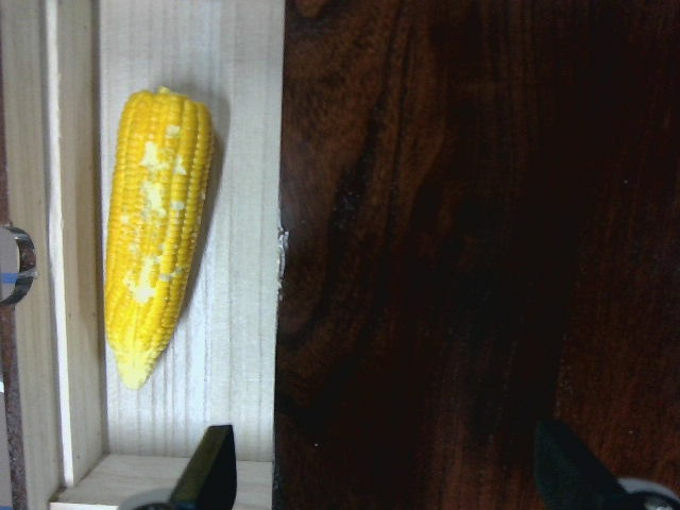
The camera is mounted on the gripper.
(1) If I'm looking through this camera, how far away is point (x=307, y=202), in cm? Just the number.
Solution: 23.1
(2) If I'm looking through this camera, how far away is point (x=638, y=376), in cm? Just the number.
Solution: 25.6
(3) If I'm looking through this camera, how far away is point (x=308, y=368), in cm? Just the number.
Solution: 24.6
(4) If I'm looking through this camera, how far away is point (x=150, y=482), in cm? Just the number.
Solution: 32.8
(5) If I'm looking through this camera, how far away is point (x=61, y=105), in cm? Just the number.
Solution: 26.9
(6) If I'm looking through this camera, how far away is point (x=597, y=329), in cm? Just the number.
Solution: 25.0
